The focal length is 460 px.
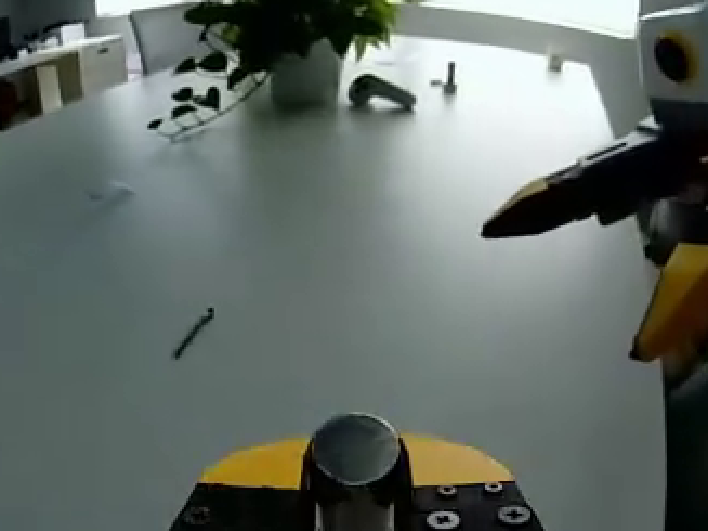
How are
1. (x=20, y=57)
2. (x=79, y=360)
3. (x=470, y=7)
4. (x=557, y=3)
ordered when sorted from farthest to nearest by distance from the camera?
(x=20, y=57)
(x=470, y=7)
(x=557, y=3)
(x=79, y=360)

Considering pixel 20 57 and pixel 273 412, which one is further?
pixel 20 57

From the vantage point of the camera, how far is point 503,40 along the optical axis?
81.83 inches

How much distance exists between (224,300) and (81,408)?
140mm

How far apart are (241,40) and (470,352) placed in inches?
26.01

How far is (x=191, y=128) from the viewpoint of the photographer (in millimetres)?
695

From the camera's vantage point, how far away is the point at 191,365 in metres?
0.287

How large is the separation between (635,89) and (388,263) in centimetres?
222.3

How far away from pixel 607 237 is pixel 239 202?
0.396 meters

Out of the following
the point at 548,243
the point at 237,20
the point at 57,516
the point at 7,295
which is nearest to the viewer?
the point at 57,516

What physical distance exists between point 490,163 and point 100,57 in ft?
9.776

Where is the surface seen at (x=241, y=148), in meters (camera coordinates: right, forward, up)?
(-0.158, 0.617, 0.164)

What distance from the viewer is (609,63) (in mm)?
1888

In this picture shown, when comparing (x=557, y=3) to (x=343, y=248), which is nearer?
(x=343, y=248)

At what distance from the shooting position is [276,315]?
1.088 ft

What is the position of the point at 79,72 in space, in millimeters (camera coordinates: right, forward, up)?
(-1838, 2463, 1262)

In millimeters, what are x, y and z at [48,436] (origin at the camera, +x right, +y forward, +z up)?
(-188, 224, -109)

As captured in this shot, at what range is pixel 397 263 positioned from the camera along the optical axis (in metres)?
0.389

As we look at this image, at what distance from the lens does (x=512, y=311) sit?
339 mm

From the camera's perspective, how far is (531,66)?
134.7 cm

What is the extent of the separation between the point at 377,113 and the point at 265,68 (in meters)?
0.213

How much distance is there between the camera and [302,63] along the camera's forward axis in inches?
29.47

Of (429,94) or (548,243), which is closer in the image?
(548,243)
